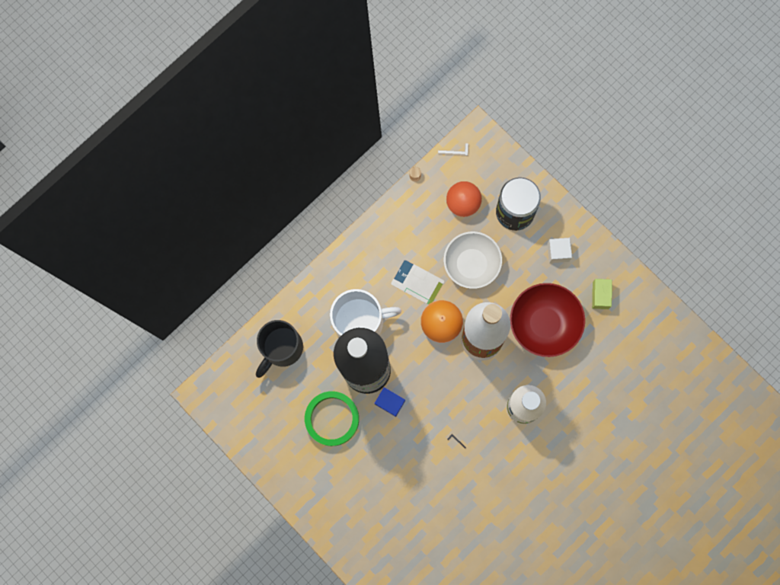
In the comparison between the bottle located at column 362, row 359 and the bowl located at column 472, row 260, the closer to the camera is the bottle.
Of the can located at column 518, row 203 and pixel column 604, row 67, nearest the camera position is the can located at column 518, row 203.
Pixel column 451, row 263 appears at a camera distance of 1.99 meters.
